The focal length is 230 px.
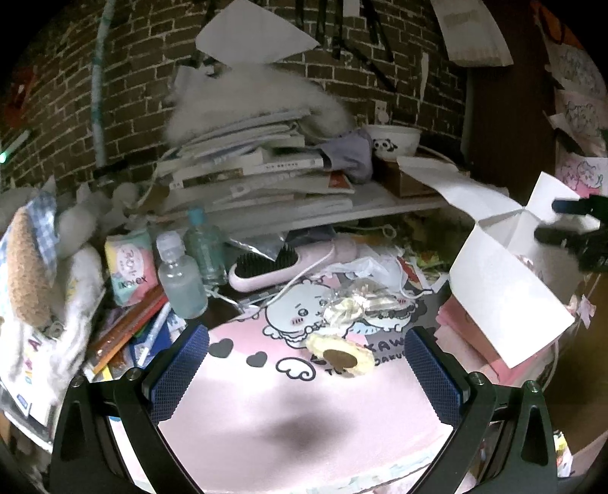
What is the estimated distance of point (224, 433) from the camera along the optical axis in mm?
154

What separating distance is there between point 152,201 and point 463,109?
3.252 feet

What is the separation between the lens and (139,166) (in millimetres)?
515

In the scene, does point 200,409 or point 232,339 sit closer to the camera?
point 200,409

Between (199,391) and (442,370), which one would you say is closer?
(442,370)

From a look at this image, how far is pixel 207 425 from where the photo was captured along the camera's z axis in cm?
15.7

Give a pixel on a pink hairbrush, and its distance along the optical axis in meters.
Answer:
(281, 264), 0.305 meters

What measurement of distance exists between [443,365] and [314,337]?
0.160m

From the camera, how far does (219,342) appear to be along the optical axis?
0.237 m

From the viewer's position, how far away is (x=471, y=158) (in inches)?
24.11

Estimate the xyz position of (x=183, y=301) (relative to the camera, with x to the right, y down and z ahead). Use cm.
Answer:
(-13.7, 4.8, 23.9)

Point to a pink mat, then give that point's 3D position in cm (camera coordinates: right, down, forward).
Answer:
[266, 410], at (-3.4, 13.7, 17.7)

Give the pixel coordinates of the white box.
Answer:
(509, 293)

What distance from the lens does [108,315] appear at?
0.747ft

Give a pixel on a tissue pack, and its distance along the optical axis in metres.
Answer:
[131, 266], 0.244 metres

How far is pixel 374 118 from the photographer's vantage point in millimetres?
576

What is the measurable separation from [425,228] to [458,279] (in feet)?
0.832

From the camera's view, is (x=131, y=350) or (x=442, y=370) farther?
(x=131, y=350)

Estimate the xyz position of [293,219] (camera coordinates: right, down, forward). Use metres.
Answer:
(-0.014, -0.055, 0.325)

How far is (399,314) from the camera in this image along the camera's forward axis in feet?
0.912

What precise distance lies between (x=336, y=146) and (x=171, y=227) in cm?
29.9

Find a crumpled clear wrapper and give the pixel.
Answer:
(352, 308)
